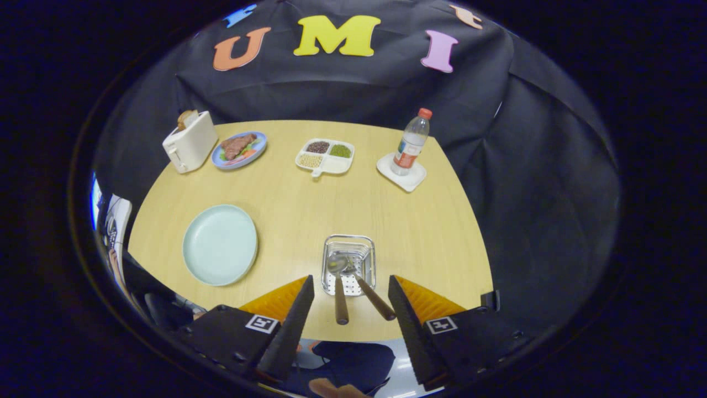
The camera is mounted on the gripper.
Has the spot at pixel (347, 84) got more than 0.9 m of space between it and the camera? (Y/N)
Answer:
N
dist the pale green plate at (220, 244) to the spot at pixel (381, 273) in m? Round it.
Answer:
Around 0.35 m
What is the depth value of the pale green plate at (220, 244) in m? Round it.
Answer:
Around 0.29 m
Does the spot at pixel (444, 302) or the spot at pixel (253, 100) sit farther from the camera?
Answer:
The spot at pixel (253, 100)
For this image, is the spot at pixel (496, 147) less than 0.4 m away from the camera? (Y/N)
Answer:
N
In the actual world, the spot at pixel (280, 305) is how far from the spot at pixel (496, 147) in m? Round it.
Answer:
Around 0.99 m
